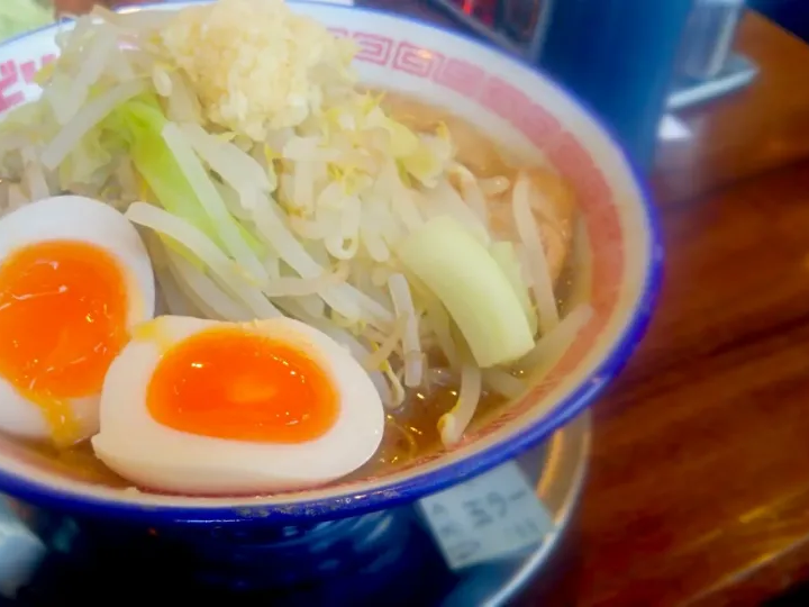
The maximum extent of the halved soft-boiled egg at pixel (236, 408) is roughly 5.4 cm.
